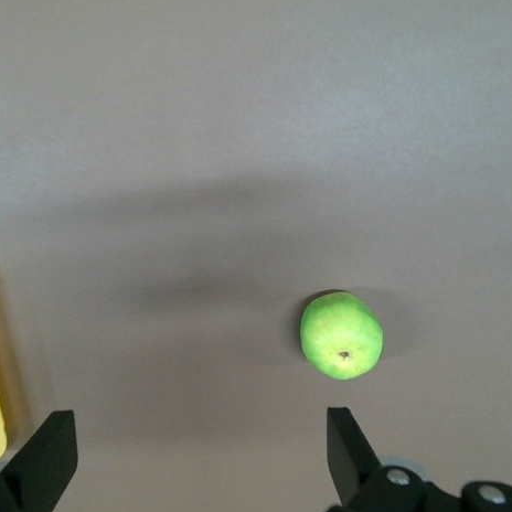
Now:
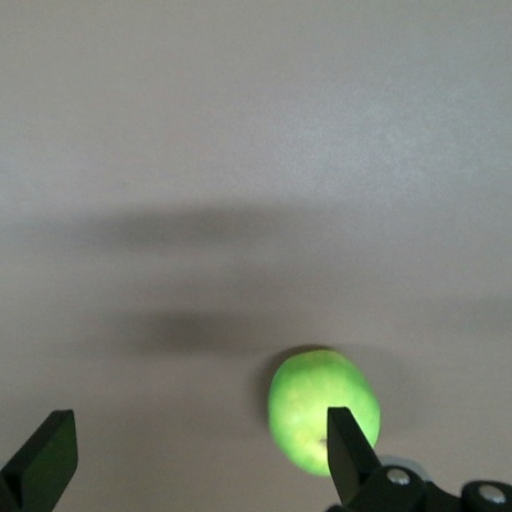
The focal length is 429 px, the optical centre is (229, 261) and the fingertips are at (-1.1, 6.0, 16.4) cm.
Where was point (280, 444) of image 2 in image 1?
[312, 358]
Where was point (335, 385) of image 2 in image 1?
[349, 314]
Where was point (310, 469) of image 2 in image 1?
[334, 374]
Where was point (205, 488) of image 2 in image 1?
[255, 402]
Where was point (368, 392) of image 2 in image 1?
[374, 319]
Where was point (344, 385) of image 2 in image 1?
[356, 314]
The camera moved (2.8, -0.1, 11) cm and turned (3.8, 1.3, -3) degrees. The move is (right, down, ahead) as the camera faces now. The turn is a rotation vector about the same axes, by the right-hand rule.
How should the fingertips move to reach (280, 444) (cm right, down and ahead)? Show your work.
Same point in image 1: (312, 358)
Lens distortion: small
Without the rotation = (312, 358) rotated by (-3.8, -1.3, 3) degrees = (297, 392)
Shift in y = 392 - 444 = -52 px
Pixels from centre = 392 - 261 = 131 px
Depth = (focal length * move down - pixels from centre * move ahead) / shift = (429 * (-0.1) - 131 * 11) / (-52) = (-42.9 - 1441) / (-52) = -1483.9 / (-52) = 28.5 cm
Right of the camera = (x - centre x) * depth / focal length = (280 - 229) * 28.5 / 429 = 3.4 cm
Down from the camera = (y - centre y) * depth / focal length = (444 - 261) * 28.5 / 429 = 12.2 cm
From the fingertips = (right, down, depth) - fingertips = (3.4, 12.2, 28.5) - (-1.1, 6.0, 16.4) = (4.5, 6.2, 12.1) cm
Is that point where the fingertips would close? no
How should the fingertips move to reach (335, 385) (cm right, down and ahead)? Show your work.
Same point in image 1: (349, 314)
Lens distortion: small
Without the rotation = (349, 314) rotated by (-3.8, -1.3, 3) degrees = (336, 349)
Shift in y = 349 - 385 = -36 px
Pixels from centre = 349 - 261 = 88 px
Depth = (focal length * move down - pixels from centre * move ahead) / shift = (429 * (-0.1) - 88 * 11) / (-36) = (-42.9 - 968) / (-36) = -1010.9 / (-36) = 28.1 cm
Right of the camera = (x - centre x) * depth / focal length = (335 - 229) * 28.1 / 429 = 6.9 cm
Down from the camera = (y - centre y) * depth / focal length = (385 - 261) * 28.1 / 429 = 8.1 cm
From the fingertips = (right, down, depth) - fingertips = (6.9, 8.1, 28.1) - (-1.1, 6.0, 16.4) = (8.0, 2.1, 11.7) cm
Is that point where the fingertips would close? no
